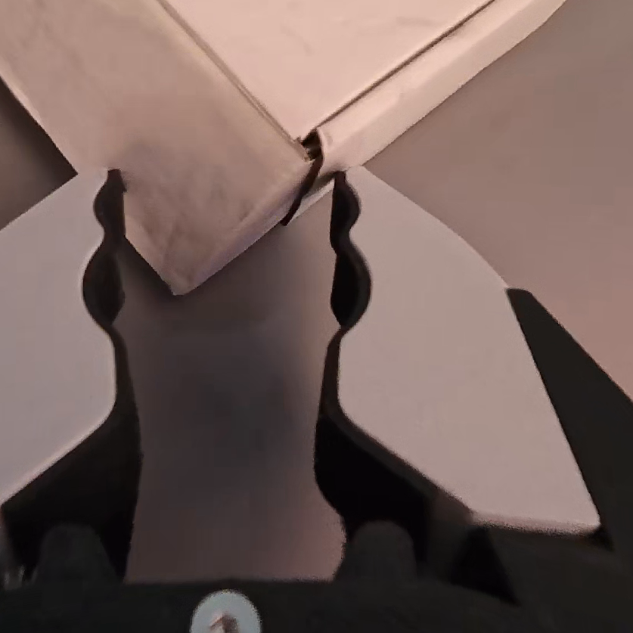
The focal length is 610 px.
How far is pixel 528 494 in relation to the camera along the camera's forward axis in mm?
73

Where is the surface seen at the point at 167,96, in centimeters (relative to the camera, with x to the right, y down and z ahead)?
(-3.3, -4.8, 12.1)

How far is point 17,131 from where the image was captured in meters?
0.155

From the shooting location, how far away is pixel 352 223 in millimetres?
109

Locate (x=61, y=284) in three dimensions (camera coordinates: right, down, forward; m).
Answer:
(-0.040, -0.005, 0.089)

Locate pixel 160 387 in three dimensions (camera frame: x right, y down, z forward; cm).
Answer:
(-4.1, 1.6, 15.5)

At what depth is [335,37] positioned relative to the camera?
0.390 feet

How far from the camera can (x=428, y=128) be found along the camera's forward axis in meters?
0.181

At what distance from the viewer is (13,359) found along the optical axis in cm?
7.8

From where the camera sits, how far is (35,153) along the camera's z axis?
0.155 m

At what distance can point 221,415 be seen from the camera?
0.158 m

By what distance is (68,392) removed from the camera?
7.6 centimetres
